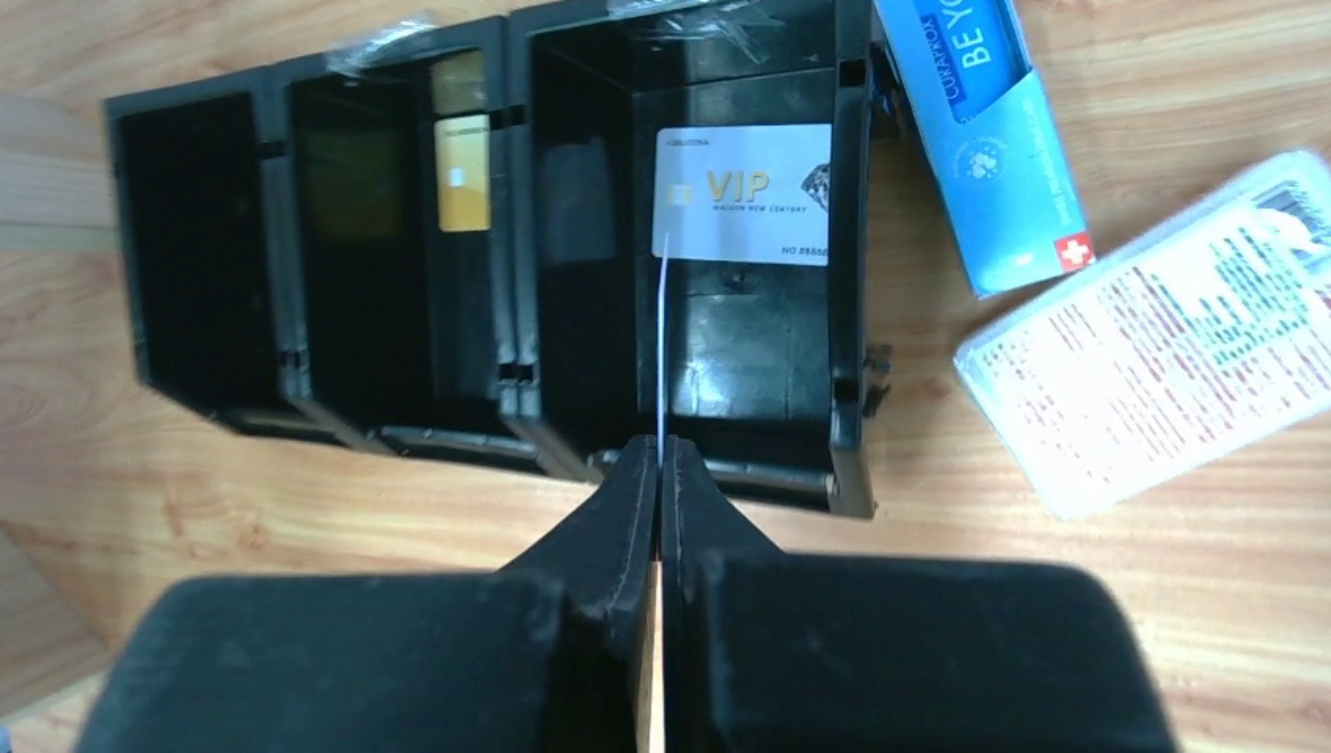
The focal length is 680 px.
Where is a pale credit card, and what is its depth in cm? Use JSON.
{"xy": [741, 173], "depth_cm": 27.3}
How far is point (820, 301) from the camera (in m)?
0.268
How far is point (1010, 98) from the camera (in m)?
0.206
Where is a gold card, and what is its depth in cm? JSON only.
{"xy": [459, 132], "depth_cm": 32.8}
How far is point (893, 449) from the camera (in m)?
0.269
